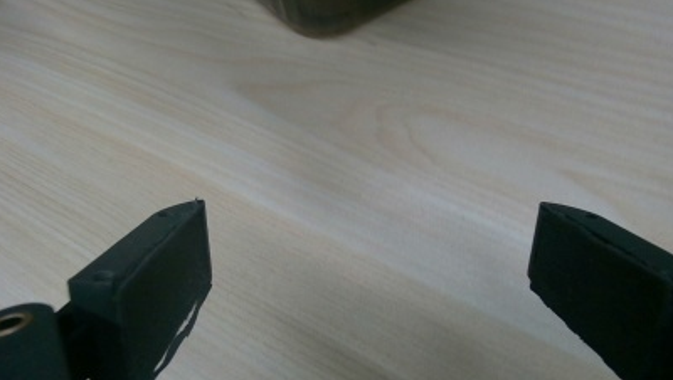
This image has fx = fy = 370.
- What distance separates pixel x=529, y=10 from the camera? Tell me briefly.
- I'd say 0.202 meters.
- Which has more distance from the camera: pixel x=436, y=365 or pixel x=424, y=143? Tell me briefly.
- Pixel x=424, y=143 is the farther one.
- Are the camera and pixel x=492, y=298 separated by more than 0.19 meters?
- No
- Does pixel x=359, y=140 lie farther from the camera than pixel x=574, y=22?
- No
